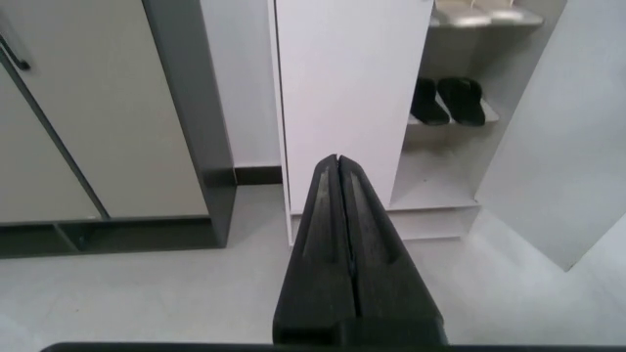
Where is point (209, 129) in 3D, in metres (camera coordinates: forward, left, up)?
(0.847, 0.263, 0.135)

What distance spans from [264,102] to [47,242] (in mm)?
753

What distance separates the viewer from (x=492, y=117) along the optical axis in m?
0.793

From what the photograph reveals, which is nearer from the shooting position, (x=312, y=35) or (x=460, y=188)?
(x=312, y=35)

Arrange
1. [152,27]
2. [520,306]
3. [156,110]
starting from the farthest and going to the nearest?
1. [520,306]
2. [156,110]
3. [152,27]

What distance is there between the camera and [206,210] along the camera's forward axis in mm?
844

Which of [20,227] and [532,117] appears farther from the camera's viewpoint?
[20,227]

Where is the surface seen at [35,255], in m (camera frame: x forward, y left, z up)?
(0.951, 0.807, -0.219)

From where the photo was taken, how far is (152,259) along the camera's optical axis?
94.6 cm

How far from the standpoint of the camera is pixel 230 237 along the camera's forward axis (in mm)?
1002

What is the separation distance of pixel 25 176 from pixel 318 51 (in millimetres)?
733

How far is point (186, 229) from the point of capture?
0.974 metres

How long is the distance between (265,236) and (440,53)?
2.409ft

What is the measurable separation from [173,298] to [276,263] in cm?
28.6

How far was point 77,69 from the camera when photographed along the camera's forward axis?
1.920 feet

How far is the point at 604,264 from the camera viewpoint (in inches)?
35.84

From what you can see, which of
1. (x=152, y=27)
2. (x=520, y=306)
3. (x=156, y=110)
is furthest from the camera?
(x=520, y=306)

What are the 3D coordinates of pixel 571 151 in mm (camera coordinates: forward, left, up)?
(628, -514, 59)

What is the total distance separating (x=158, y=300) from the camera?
2.820 feet

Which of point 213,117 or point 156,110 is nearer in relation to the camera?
point 156,110

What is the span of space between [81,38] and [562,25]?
85.1cm

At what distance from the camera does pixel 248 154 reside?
1115 millimetres

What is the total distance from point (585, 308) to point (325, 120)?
2.738 feet
